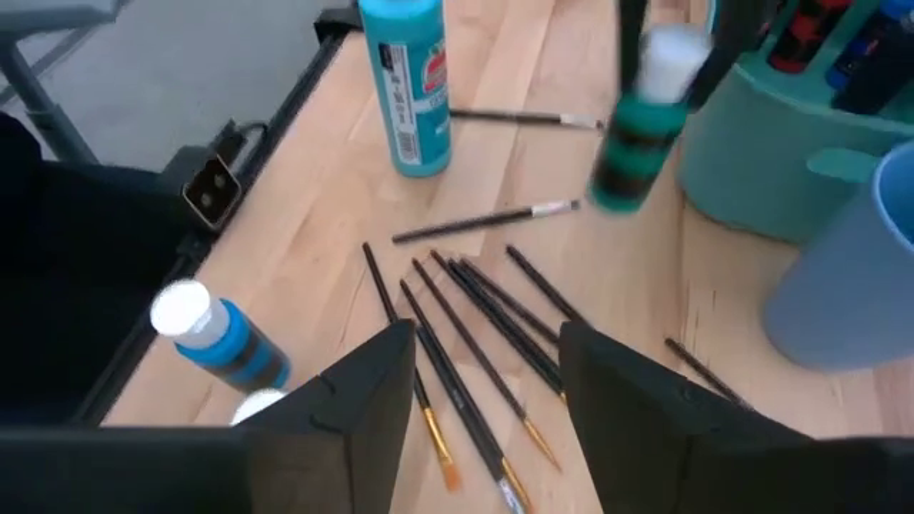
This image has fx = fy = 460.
how much sideways and how much vertical for the gripper to target the white cap at [677, 43]
Give it in centimetres. Reply in plain English.
The gripper is lined up with the white cap at [677, 43] once it moves 8.0 cm to the right and 7.3 cm up.
alignment move for the small teal paint bottle at [404, 22] (centimetres)? Reply in plain English.
The planar move that aligns the end effector with the small teal paint bottle at [404, 22] is 3.8 cm to the left and 9.0 cm up.
What's the sideways correction so the jaws line up with the blue bottle at [217, 337] (centimetres)? Reply in plain English.
Centering the tool tip on the blue bottle at [217, 337] calls for a sideways translation of 12.4 cm to the left.
